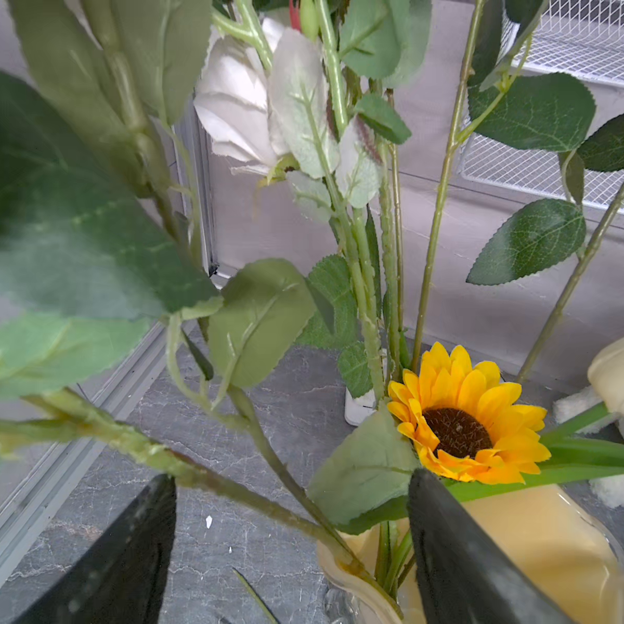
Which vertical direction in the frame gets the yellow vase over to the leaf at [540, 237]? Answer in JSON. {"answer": "up"}
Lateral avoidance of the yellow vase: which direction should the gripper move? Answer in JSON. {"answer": "left"}
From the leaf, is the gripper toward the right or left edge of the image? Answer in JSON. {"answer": "left"}
